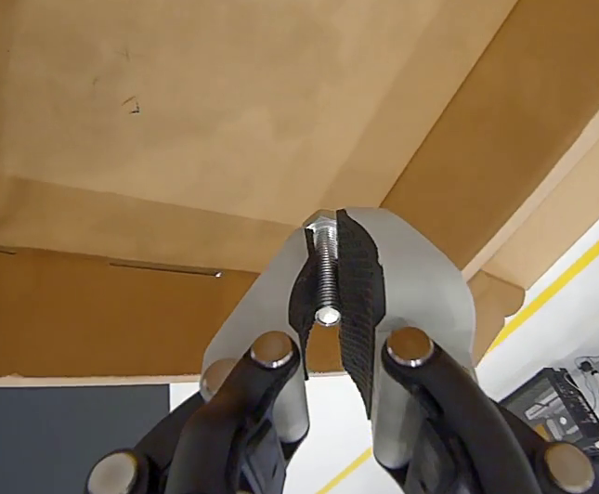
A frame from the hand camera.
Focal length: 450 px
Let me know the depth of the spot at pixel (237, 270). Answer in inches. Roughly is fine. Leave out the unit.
11
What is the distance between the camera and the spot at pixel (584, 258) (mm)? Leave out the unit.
1695
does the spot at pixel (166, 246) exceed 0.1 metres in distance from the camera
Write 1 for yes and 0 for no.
1
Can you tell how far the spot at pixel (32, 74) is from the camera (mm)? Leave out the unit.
167
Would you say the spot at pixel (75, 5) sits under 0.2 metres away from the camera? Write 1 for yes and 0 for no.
1
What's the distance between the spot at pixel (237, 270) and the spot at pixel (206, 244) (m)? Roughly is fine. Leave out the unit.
0.03
